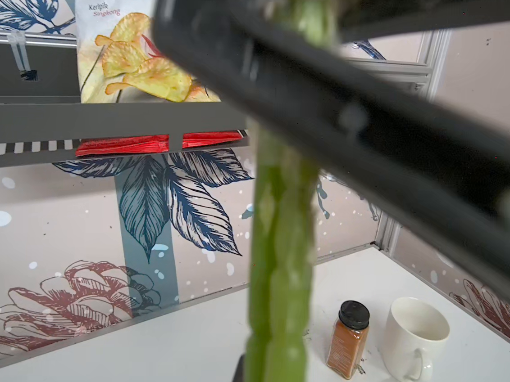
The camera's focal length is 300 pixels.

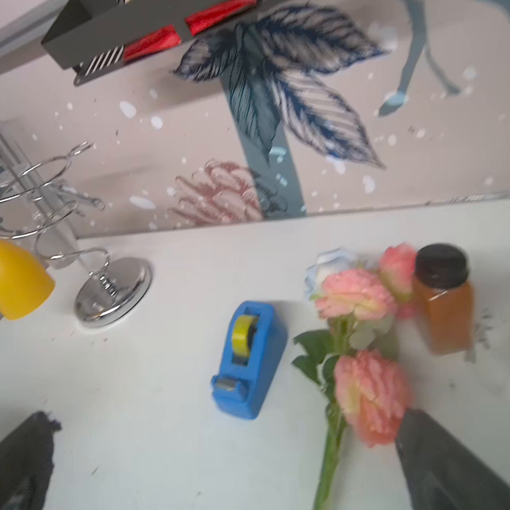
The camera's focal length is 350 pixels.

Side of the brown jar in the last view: right.
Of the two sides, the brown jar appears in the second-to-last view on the right.
